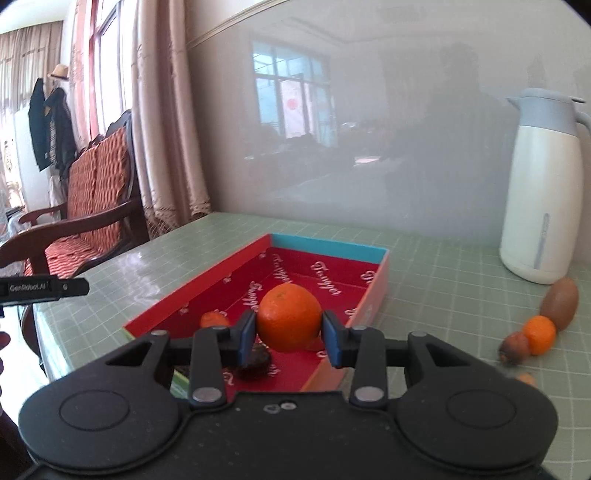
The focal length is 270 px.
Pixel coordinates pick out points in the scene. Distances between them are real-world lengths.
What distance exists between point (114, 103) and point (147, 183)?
1.13 metres

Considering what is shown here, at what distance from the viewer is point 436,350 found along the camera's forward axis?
0.246 ft

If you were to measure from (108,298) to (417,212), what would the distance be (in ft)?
1.79

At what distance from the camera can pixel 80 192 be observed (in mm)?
1245

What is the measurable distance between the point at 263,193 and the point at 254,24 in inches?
17.29

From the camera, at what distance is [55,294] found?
0.16 metres

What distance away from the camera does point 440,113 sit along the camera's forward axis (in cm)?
37.1

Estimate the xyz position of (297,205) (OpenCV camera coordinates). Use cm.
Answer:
(2.1, -10.3, 62.1)

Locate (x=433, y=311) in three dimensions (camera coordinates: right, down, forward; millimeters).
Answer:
(160, 68, 270)

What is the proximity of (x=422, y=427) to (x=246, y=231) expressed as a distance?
0.54 m

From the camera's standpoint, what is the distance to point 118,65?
108.2 cm

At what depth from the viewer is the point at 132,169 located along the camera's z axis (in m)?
0.79

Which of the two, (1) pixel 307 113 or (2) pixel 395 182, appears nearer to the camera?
(2) pixel 395 182

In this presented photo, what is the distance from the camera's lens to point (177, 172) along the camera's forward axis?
0.72 meters

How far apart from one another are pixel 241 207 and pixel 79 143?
174.1cm

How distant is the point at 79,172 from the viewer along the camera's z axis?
4.215ft

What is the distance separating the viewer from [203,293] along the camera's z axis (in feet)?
0.93

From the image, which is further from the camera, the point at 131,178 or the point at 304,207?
the point at 131,178

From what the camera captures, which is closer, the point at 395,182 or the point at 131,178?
the point at 395,182

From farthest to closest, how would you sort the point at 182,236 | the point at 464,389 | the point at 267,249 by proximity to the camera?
the point at 182,236, the point at 267,249, the point at 464,389

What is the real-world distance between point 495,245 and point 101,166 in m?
1.37

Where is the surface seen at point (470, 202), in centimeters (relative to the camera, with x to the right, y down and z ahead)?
(31.4, -8.3, 39.6)

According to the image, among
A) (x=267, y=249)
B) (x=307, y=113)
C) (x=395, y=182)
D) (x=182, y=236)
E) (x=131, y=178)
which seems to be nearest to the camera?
(x=267, y=249)
